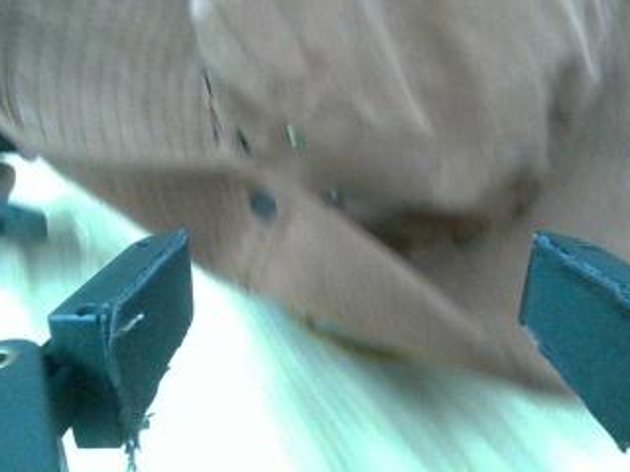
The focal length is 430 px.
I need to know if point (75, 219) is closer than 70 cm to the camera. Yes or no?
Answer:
Yes
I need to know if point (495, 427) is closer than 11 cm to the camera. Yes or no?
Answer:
No
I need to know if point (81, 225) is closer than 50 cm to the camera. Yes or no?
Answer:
Yes
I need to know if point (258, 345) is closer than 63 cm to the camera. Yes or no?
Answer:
Yes
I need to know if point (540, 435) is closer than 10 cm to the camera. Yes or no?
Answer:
No
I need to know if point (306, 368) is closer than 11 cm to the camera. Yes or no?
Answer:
No
